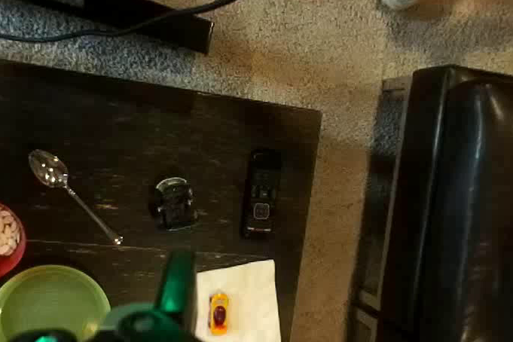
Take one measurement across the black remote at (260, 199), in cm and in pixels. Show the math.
Real size ≈ 15.0 cm
Edge pixels: (255, 237), (267, 149)
Size in the image = √((267 - 255)² + (237 - 149)²) = 89 px
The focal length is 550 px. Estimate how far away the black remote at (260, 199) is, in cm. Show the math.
Distance = focal length · real size / size in the image = 550 · 15.0 / 89 = 92.7 cm
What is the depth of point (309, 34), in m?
1.35
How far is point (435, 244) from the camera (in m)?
1.16
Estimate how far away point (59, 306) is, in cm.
88.2
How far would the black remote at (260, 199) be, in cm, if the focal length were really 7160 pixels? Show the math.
Distance = focal length · real size / size in the image = 7160 · 15.0 / 89 = 1206.7 cm
